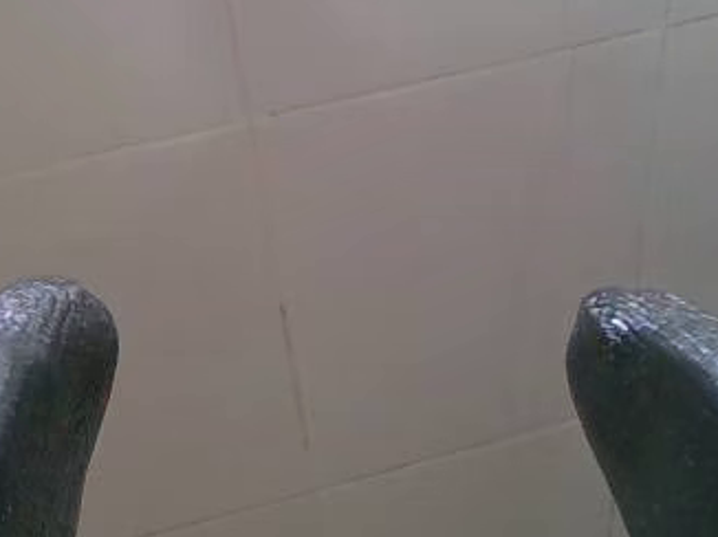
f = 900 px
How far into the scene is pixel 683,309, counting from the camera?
approximately 0.091 meters

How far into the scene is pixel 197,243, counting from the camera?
approximately 0.410 meters

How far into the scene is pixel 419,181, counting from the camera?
approximately 0.424 meters

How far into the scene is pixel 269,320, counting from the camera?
approximately 0.450 meters

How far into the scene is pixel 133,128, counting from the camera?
approximately 0.365 meters

